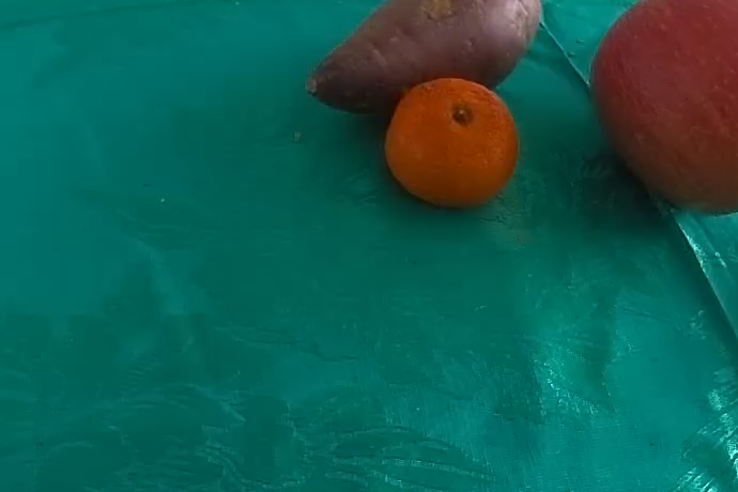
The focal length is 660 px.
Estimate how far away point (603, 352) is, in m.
0.136
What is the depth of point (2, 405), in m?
0.128
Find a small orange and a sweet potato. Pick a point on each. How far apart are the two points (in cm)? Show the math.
Small orange: at (454, 134), depth ~ 14.6 cm
Sweet potato: at (465, 22), depth ~ 16.1 cm
Offset in the image plane ~ 3.8 cm
Depth offset = 16.1 - 14.6 = 1.5 cm
Distance = sqrt(offset in the image plane**2 + depth offset**2) = sqrt(3.8**2 + 1.5**2) = 4.1 cm
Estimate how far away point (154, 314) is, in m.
0.142
